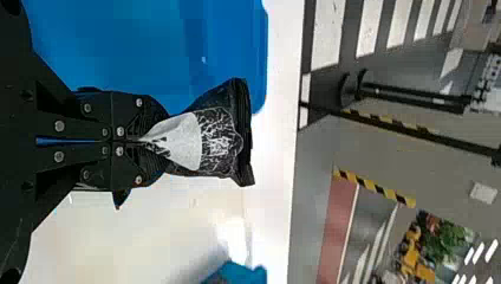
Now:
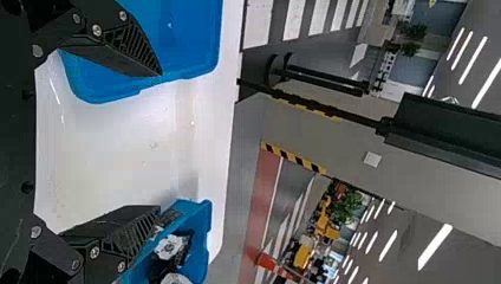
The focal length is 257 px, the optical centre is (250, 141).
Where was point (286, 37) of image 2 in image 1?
[360, 52]
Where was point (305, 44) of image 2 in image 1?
[383, 58]
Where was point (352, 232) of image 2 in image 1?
[453, 273]
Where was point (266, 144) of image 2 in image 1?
[339, 171]
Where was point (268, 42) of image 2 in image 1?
[339, 60]
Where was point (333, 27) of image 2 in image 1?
[417, 35]
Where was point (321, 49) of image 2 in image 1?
[403, 61]
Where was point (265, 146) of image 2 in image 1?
[338, 172]
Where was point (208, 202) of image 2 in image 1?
[263, 270]
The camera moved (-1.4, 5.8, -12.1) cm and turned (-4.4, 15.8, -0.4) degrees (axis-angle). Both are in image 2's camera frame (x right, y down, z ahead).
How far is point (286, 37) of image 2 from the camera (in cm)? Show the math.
Same point in image 1: (360, 52)
Lens distortion: small
With the camera's turn undone = (360, 52) rotated by (4.4, -15.8, 0.4) degrees = (286, 37)
Parallax in x = 286 - 286 = 0 px, too small to triangulate
Estimated depth ≈ 259.6 cm
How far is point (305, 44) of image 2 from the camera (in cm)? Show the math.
Same point in image 1: (383, 58)
Lens distortion: small
With the camera's turn undone = (383, 58) rotated by (4.4, -15.8, 0.4) degrees = (305, 45)
Parallax in y = 45 - 44 = 1 px, too small to triangulate
Estimated depth ≈ 313.1 cm
